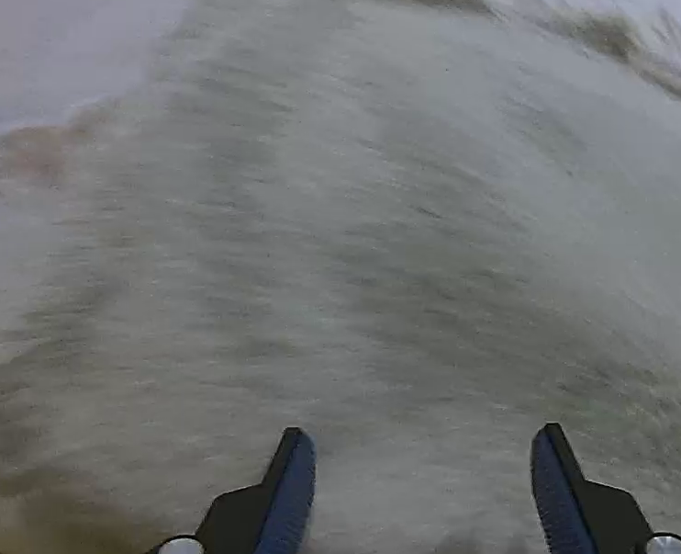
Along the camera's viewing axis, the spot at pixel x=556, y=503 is 9.2 cm out.
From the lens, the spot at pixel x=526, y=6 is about 27.5 cm away.
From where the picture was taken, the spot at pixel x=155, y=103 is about 19.7 cm away.
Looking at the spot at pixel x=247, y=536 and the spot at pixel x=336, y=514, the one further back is the spot at pixel x=336, y=514.
